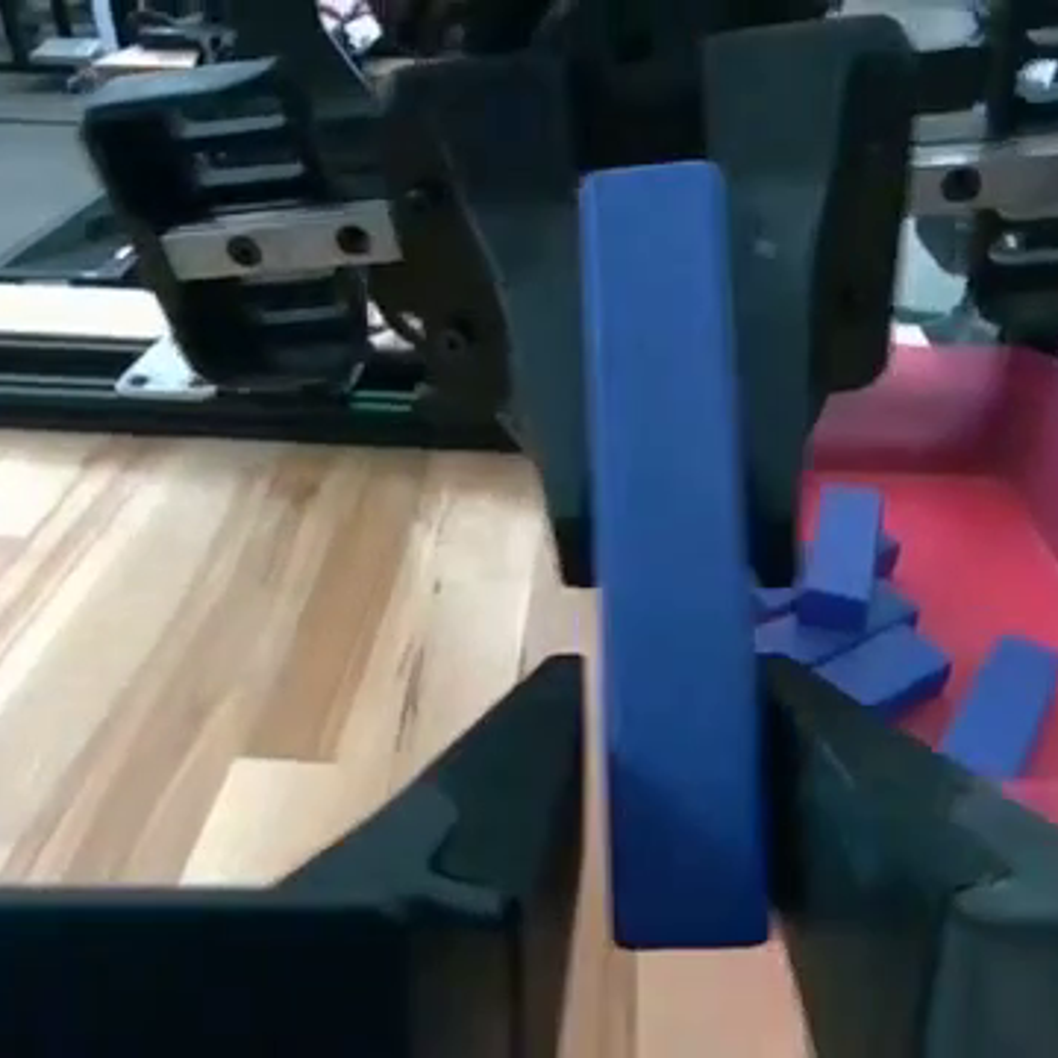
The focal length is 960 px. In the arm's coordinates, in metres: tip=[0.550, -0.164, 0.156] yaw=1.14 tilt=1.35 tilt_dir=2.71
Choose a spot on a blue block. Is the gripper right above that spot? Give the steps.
Blue block: at (674, 559)
Going straight down, the gripper lands at: (673, 702)
Error right in the picture ≈ -0.003 m
Error up in the picture ≈ -0.009 m (measured parallel to the ground, though from here the point appears above the landing spot)
Picture right, in the arm's axes = (cos(yaw), sin(yaw)) = (cos(1.14), sin(1.14)) = (0.418, 0.909)
Picture up, in the arm's axes = (-sin(yaw), cos(yaw)) = (-0.909, 0.418)
Move = error right * picture right + error up * picture up = -0.003 * (0.418, 0.909) + (-0.009) * (-0.909, 0.418) = (0.007, -0.006) m
Goal = tip + move = (0.550, -0.164) + (0.007, -0.006) = (0.557, -0.170) m
Length of the move = sqrt(0.007^2 + (-0.006)^2) = 0.009 m
Lined up (within 0.02 m)? 0.009 < 0.02, so yes
